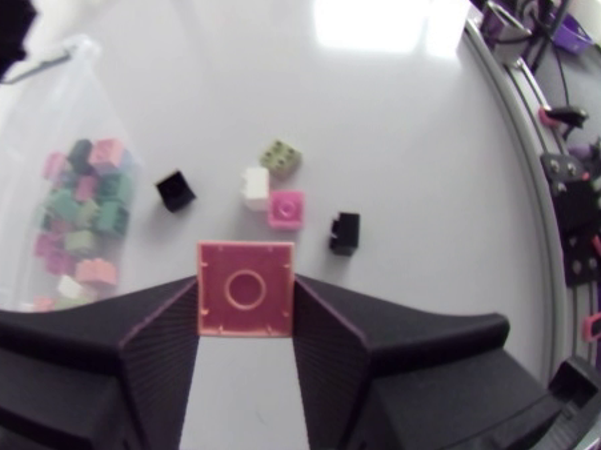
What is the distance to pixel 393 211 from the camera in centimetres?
29.7

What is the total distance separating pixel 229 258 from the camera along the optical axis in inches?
3.84

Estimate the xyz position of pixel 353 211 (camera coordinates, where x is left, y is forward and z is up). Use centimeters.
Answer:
(-5.3, 29.7, 1.3)

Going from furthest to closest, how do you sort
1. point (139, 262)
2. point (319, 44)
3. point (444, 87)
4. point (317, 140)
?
point (319, 44) > point (444, 87) > point (317, 140) > point (139, 262)

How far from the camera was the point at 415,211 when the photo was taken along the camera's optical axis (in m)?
0.296

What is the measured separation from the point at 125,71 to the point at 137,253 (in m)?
0.319

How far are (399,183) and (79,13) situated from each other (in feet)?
3.008

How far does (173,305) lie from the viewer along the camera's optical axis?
0.069m

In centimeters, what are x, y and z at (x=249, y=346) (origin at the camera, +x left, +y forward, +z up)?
(4.2, 25.4, -11.1)

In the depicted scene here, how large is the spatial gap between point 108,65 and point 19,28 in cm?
44.0

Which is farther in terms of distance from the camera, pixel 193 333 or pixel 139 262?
pixel 139 262

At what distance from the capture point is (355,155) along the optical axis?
31.8 centimetres

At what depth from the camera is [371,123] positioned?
1.092ft

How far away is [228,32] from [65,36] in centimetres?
48.3

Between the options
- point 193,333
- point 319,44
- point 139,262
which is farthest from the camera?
point 319,44

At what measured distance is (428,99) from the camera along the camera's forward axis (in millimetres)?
347

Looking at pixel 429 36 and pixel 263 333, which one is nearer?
pixel 263 333

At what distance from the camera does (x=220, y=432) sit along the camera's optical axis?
8.88 inches

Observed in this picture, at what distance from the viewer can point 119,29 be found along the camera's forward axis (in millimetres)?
437

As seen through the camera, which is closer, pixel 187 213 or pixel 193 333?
pixel 193 333

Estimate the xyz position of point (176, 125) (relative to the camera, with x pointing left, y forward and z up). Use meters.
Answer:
(0.152, 0.338, 0.124)

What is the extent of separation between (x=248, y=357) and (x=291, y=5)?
1.732 feet

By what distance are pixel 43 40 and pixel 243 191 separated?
2.253 feet
